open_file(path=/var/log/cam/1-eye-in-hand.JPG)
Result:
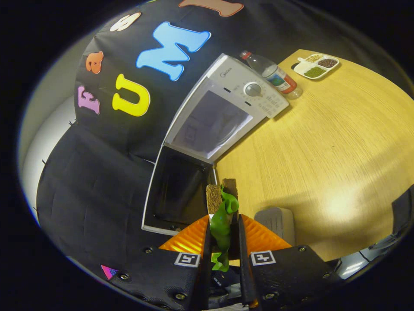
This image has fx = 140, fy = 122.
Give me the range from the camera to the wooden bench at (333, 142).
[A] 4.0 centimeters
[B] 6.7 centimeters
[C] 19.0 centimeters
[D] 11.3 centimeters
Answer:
C
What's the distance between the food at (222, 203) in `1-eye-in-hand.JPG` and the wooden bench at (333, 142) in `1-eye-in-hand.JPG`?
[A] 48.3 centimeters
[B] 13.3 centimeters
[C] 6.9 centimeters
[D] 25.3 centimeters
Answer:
D
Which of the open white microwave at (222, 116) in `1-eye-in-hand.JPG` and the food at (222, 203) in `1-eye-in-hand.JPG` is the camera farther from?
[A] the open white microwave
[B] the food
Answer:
A
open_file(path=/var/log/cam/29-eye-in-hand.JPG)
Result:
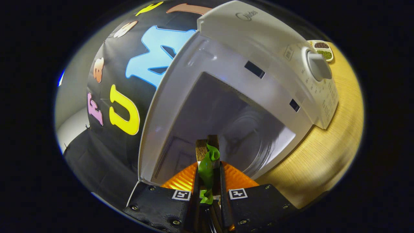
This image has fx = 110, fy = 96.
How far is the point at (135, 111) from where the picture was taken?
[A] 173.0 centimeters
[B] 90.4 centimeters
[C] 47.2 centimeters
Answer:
C
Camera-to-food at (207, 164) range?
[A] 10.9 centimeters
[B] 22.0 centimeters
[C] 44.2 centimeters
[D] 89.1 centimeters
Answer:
A
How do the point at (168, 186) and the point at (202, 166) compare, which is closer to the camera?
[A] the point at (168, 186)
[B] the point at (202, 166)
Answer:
A
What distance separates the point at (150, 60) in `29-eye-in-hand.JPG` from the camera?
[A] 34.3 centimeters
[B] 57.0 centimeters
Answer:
A
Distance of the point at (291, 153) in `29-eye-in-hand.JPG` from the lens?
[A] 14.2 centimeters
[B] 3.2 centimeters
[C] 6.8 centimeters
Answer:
A
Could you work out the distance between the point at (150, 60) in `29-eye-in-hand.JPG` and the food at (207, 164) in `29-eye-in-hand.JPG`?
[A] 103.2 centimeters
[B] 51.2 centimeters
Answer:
B
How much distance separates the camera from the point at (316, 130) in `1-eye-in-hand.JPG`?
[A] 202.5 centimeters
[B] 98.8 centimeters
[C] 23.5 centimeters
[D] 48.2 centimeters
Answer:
C
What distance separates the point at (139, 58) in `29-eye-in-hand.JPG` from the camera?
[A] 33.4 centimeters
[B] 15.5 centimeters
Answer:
A
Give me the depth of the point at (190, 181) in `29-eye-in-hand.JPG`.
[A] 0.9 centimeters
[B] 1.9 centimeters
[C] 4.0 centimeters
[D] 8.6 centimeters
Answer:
D
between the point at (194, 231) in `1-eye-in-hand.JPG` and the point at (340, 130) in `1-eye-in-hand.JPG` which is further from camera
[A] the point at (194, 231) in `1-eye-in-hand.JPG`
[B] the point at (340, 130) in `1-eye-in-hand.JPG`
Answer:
B
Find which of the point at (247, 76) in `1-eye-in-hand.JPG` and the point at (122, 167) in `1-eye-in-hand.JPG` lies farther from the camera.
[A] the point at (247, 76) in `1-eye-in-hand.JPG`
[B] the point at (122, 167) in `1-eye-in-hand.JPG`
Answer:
B
